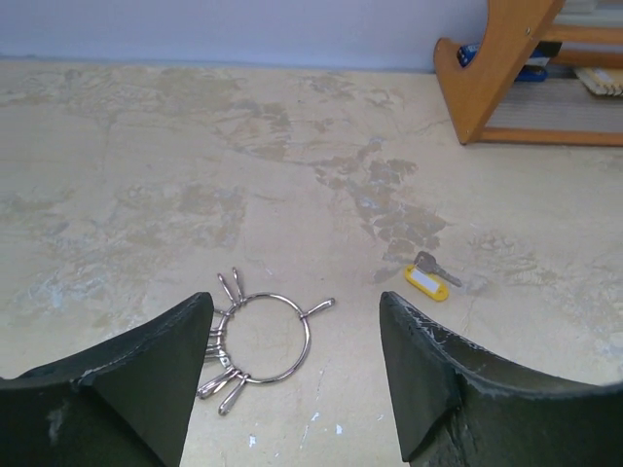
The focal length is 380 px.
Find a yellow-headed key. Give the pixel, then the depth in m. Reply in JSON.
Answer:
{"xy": [429, 281], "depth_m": 0.388}

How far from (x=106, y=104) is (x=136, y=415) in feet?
1.674

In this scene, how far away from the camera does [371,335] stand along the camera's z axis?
357 mm

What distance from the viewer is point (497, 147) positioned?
1.631 ft

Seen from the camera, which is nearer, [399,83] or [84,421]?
[84,421]

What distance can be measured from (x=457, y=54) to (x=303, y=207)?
32.9cm

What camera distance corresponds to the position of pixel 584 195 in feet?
1.531

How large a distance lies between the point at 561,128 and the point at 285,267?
1.447ft

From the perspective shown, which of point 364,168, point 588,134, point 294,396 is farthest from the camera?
point 588,134

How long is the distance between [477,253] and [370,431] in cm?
21.8

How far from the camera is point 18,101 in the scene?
47.7 cm

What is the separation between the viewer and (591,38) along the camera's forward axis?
1.208 ft

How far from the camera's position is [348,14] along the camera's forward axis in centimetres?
52.5

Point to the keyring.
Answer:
[308, 331]

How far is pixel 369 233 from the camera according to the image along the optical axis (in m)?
0.415

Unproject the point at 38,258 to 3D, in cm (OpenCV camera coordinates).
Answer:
(-27.5, 2.1, 37.0)

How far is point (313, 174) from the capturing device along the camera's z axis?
451 mm

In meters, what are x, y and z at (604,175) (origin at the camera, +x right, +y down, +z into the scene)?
(0.374, -0.080, 0.487)

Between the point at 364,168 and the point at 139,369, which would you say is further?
the point at 364,168
